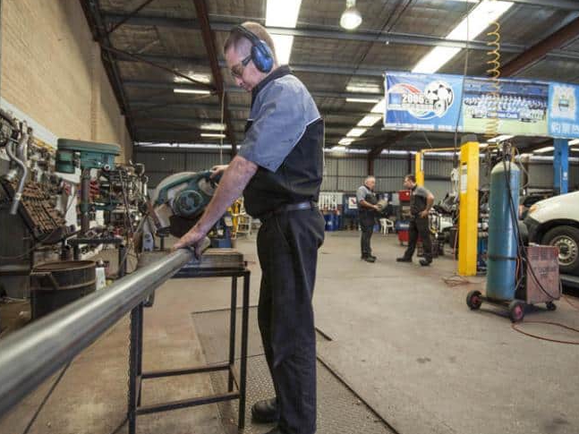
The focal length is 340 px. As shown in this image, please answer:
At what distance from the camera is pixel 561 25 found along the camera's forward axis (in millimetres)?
6873

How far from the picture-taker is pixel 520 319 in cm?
301

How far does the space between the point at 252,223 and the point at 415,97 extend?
427 inches

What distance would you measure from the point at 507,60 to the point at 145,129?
1283 centimetres

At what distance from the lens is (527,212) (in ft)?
16.2

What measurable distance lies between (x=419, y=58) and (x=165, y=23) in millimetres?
5846

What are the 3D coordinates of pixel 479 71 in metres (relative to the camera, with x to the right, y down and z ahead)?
(4.95, -3.81, 8.94)

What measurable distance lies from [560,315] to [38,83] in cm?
649

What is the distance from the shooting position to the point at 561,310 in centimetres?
341

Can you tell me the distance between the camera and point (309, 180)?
1.27 metres

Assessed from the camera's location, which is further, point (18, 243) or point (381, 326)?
point (18, 243)

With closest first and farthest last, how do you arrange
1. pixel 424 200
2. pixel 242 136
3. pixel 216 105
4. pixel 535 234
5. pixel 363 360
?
pixel 363 360
pixel 535 234
pixel 424 200
pixel 216 105
pixel 242 136

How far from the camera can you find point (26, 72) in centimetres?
395

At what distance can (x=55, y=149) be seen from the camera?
4.71 meters

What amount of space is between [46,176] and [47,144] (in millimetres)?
616

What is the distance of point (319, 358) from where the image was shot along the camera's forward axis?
2.19m

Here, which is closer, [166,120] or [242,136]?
[166,120]

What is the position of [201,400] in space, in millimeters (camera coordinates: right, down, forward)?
(-381, 795, 1446)

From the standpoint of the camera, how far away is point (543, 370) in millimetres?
2090

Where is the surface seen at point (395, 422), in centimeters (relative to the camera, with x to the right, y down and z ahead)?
(48, 93, 154)

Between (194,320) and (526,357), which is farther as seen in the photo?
(194,320)

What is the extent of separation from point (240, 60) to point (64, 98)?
5.62m

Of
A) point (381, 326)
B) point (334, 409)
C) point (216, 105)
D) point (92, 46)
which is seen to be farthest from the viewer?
point (216, 105)
